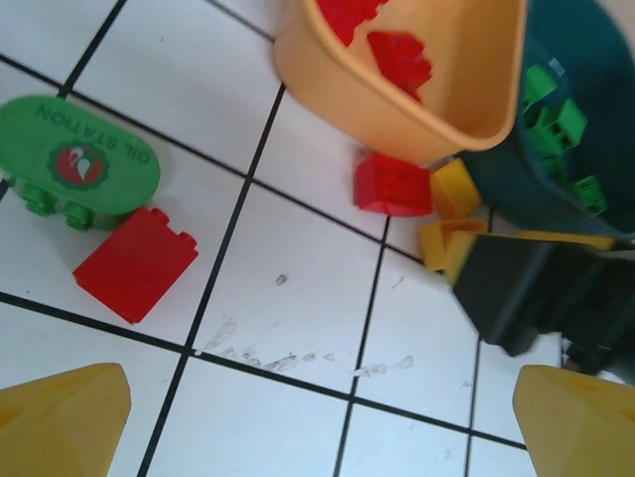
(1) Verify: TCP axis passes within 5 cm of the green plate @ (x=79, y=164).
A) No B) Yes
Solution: A)
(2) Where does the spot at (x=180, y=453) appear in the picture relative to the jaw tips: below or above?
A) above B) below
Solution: B)
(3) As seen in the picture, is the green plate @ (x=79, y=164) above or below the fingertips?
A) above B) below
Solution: A)
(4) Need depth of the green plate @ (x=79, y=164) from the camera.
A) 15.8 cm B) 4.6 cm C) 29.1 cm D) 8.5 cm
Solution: A)
